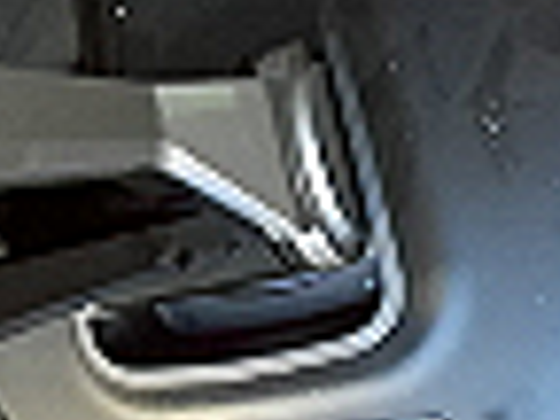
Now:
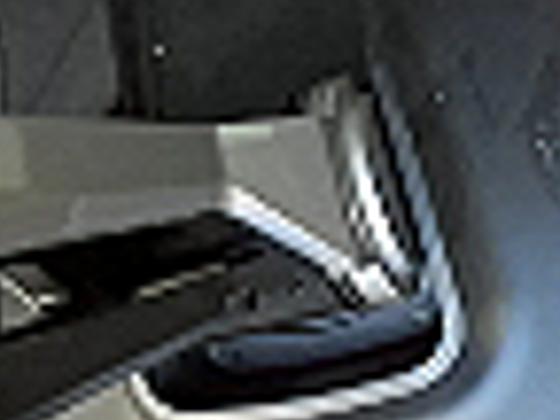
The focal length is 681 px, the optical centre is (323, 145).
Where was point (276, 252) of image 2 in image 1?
[215, 213]
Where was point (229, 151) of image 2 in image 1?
[168, 109]
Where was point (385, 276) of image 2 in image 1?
[329, 244]
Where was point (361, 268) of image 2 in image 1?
[303, 232]
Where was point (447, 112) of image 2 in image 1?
[398, 82]
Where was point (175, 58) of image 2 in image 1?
[136, 19]
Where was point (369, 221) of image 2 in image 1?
[314, 191]
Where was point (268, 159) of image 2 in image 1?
[209, 119]
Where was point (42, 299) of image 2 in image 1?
out of view
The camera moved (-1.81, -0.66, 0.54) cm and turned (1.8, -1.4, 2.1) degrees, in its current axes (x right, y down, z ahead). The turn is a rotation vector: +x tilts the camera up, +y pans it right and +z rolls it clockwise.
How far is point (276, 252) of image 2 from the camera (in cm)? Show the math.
In image 1: (215, 213)
Lens distortion: small
Without the rotation = (215, 213) rotated by (-1.8, 1.4, -2.1) degrees = (235, 238)
Disparity in x = 235 - 276 = -41 px
Pixels from centre = 235 - 323 = -88 px
Depth = (focal length * move right - pixels from centre * move ahead) / disparity = (681 * (-1.81) - (-88) * 0.54) / (-41) = (-1232.61 - (-47.52)) / (-41) = -1185.09 / (-41) = 28.9 cm
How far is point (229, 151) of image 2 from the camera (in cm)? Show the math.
In image 1: (168, 109)
Lens distortion: small
Without the rotation = (168, 109) rotated by (-1.8, 1.4, -2.1) degrees = (185, 136)
Disparity in x = 185 - 229 = -44 px
Pixels from centre = 185 - 323 = -138 px
Depth = (focal length * move right - pixels from centre * move ahead) / disparity = (681 * (-1.81) - (-138) * 0.54) / (-44) = (-1232.61 - (-74.52)) / (-44) = -1158.09 / (-44) = 26.3 cm
